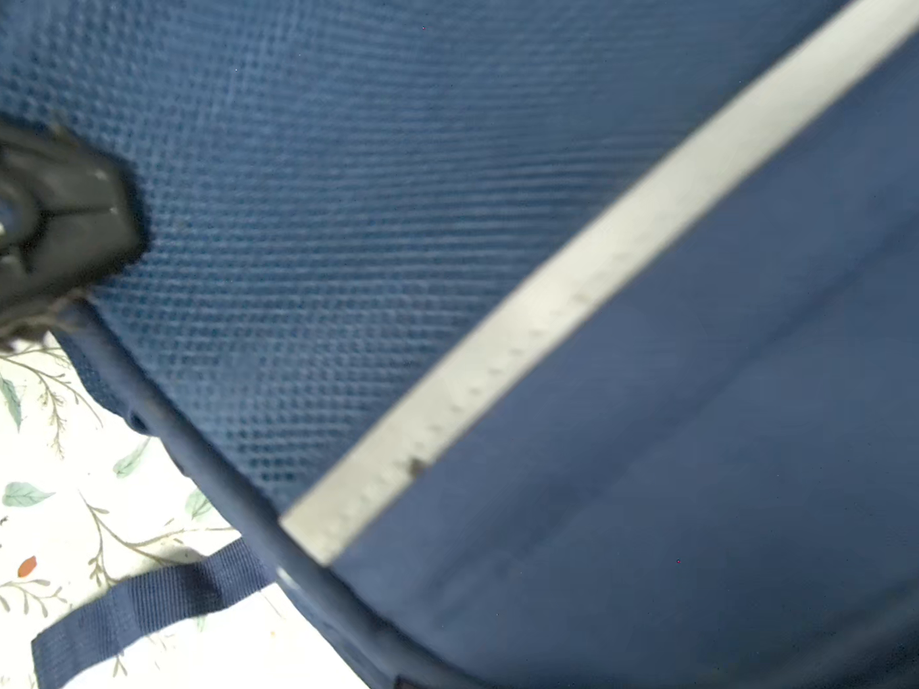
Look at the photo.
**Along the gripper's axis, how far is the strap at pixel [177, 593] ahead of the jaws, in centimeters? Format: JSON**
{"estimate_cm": 7.2}

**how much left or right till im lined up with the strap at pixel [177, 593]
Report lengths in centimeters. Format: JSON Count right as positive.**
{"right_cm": -11.2}

